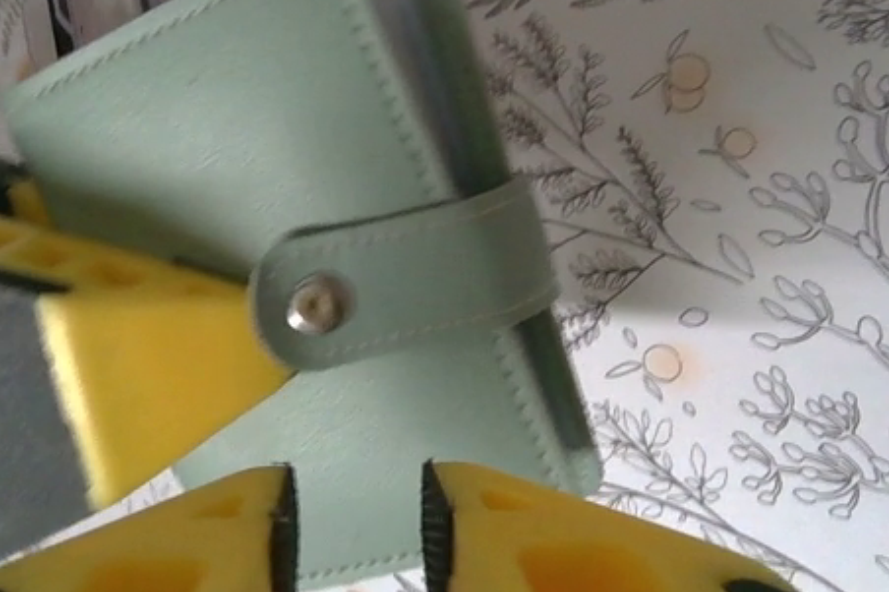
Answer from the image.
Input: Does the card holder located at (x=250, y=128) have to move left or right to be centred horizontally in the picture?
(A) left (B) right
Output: B
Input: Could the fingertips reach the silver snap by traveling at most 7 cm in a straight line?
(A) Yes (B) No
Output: A
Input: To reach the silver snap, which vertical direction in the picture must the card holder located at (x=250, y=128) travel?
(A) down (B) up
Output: A
